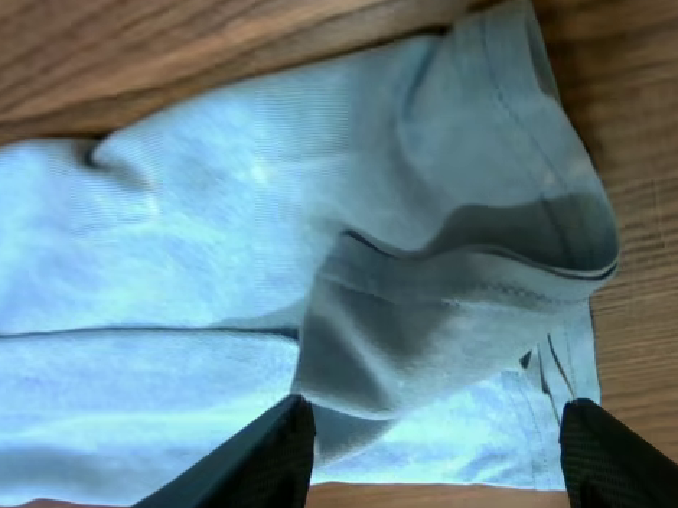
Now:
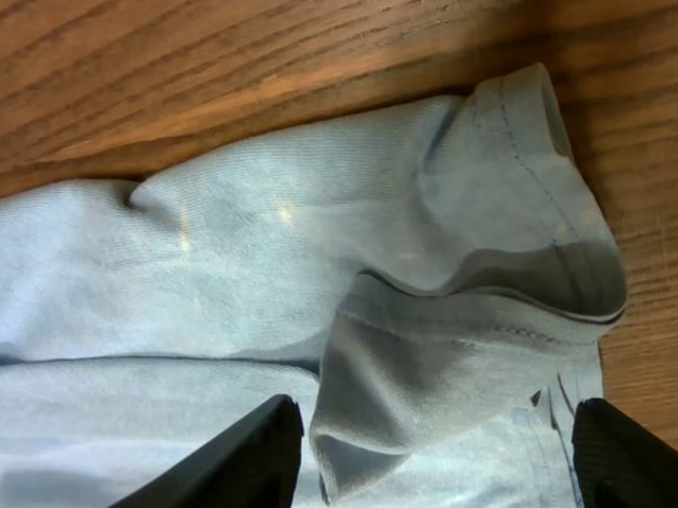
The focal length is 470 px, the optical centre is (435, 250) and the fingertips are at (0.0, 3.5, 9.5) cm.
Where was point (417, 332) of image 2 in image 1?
[401, 294]
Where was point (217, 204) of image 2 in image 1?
[185, 162]
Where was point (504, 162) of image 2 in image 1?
[486, 106]
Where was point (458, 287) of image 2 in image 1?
[442, 246]
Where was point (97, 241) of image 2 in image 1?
[61, 206]
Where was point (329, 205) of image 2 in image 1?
[304, 160]
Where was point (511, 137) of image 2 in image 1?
[493, 78]
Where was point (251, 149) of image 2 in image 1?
[219, 101]
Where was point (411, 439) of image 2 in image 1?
[397, 404]
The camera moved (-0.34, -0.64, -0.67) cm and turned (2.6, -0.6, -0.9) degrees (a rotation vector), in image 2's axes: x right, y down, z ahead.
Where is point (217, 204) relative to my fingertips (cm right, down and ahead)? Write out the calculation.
Match in image 1: (185, 162)
Lens distortion: small
Without the rotation = (185, 162) rotated by (-2.6, 0.6, 0.9) degrees = (194, 181)
Shift in x = 194 - 217 = -23 px
Pixels from centre = 194 - 435 = -241 px
Depth = (focal length * move right - pixels from centre * move ahead) / shift = (470 * (-0.34) - (-241) * (-0.67)) / (-23) = (-159.8 - 161.47) / (-23) = -321.27 / (-23) = 14.0 cm
Right of the camera = (x - centre x) * depth / focal length = (217 - 435) * 14.0 / 470 = -6.5 cm
Down from the camera = (y - centre y) * depth / focal length = (204 - 250) * 14.0 / 470 = -1.4 cm
From the fingertips = (right, down, depth) - fingertips = (-6.5, -1.4, 14.0) - (0.0, 3.5, 9.5) = (-6.5, -4.9, 4.5) cm
Would closing now pinch that exact spot? no
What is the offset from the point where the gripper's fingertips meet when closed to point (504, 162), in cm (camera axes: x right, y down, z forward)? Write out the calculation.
Match in image 1: (486, 106)
Lens distortion: small
Without the rotation = (486, 106) rotated by (-2.6, 0.6, 0.9) degrees = (492, 130)
Shift in y = 130 - 162 = -32 px
Pixels from centre = 130 - 250 = -120 px
Depth = (focal length * move down - pixels from centre * move ahead) / shift = (470 * (-0.64) - (-120) * (-0.67)) / (-32) = (-300.8 - 80.4) / (-32) = -381.2 / (-32) = 11.9 cm
Right of the camera = (x - centre x) * depth / focal length = (504 - 435) * 11.9 / 470 = 1.7 cm
Down from the camera = (y - centre y) * depth / focal length = (162 - 250) * 11.9 / 470 = -2.2 cm
From the fingertips = (right, down, depth) - fingertips = (1.7, -2.2, 11.9) - (0.0, 3.5, 9.5) = (1.7, -5.7, 2.4) cm
Would closing now pinch that exact spot? no
